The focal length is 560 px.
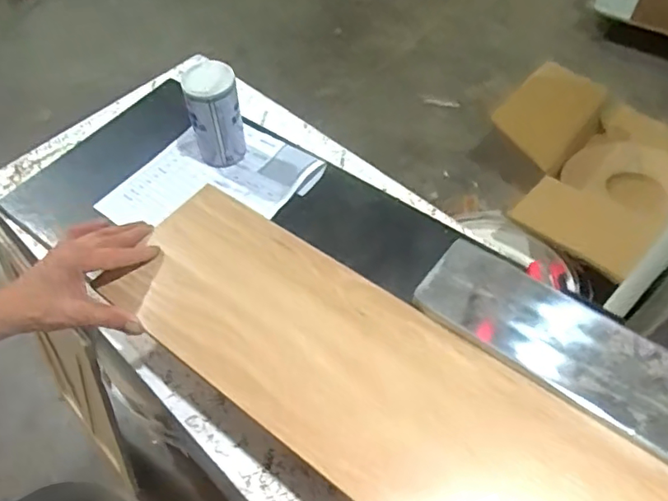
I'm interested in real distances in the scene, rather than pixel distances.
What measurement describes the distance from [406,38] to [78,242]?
1.81 metres

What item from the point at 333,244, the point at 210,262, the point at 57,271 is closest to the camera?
the point at 57,271

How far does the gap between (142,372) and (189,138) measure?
0.37 m

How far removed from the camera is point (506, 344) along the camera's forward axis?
514 millimetres

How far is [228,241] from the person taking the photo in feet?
2.00

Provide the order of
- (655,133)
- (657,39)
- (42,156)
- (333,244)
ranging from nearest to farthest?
1. (333,244)
2. (42,156)
3. (655,133)
4. (657,39)

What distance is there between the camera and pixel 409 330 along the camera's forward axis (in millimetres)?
533

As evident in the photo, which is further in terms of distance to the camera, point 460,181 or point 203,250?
point 460,181

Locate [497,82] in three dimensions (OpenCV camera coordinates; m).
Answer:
(0.512, -0.527, 1.830)

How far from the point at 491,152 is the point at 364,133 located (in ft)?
1.75

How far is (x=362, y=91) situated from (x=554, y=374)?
6.121 ft

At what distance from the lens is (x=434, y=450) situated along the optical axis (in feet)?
1.56

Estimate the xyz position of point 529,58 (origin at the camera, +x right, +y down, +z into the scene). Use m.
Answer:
(0.740, -0.733, 2.231)

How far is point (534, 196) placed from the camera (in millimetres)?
1663

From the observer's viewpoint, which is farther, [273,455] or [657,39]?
[657,39]

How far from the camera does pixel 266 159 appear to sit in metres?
0.82

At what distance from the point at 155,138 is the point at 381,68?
1442 millimetres

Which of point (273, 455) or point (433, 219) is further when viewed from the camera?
point (433, 219)

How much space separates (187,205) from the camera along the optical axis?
0.65 m

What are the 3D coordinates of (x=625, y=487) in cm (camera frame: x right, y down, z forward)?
(22.5, 18.4, 44.9)

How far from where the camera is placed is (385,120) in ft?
7.12

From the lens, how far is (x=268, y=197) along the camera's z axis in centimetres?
74.7

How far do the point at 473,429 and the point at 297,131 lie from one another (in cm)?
56.5
